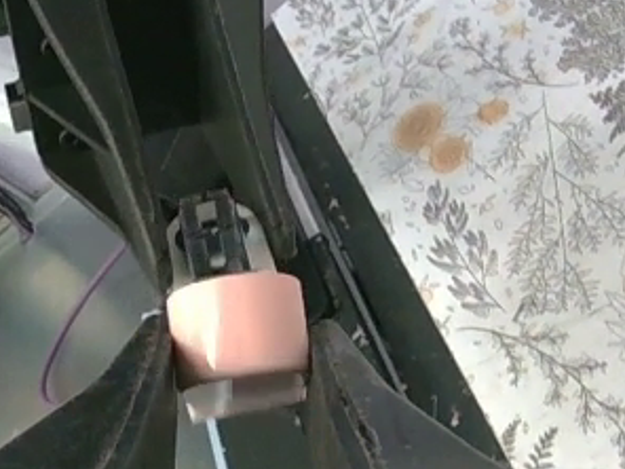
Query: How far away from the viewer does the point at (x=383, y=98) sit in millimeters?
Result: 622
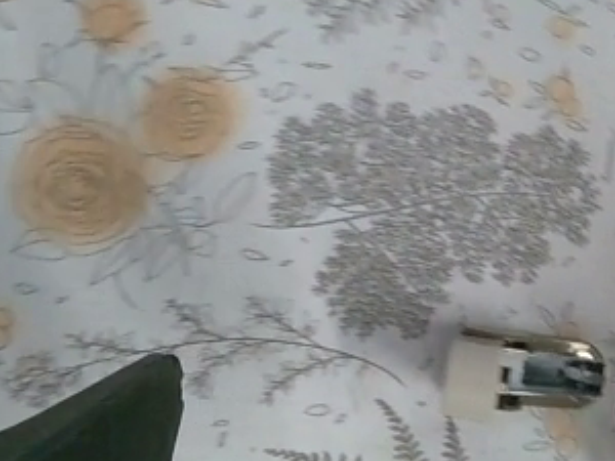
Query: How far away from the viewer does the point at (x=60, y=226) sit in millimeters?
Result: 264
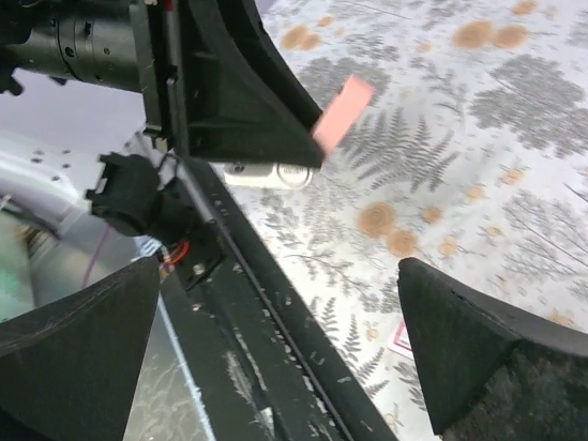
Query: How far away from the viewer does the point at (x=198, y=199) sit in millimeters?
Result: 616
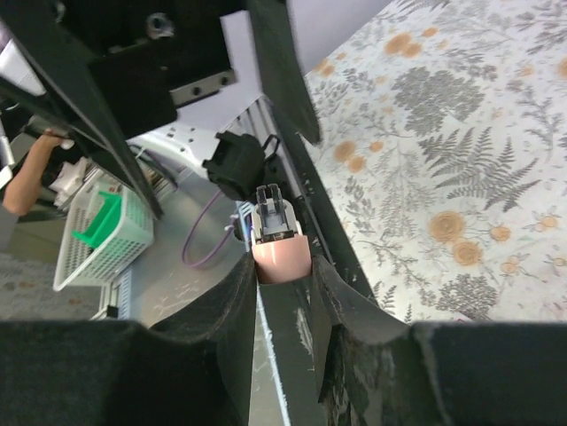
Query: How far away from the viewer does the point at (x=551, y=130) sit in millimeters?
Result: 382
